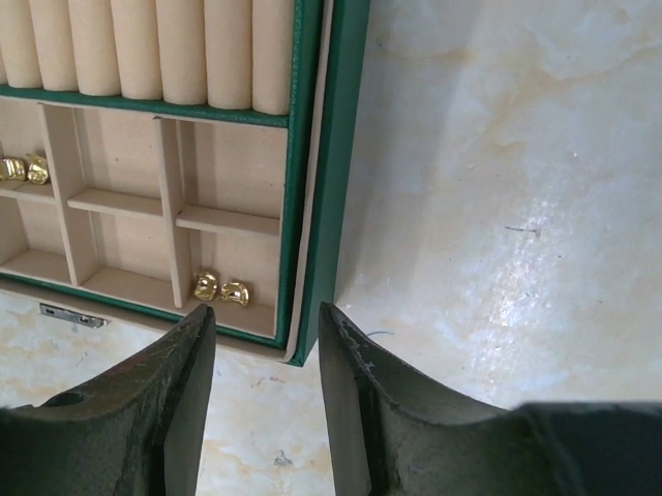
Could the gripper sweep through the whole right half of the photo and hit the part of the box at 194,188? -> no
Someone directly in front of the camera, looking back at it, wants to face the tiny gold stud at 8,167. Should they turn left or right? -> right
